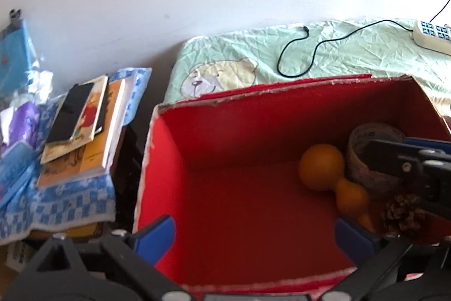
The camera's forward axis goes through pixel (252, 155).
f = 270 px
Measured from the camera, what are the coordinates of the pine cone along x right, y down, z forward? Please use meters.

(0.154, 0.064, 0.252)

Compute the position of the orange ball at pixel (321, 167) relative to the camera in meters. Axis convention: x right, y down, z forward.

(0.073, 0.014, 0.299)

